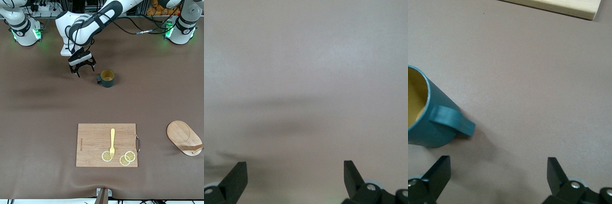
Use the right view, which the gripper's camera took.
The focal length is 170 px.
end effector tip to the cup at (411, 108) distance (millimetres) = 154
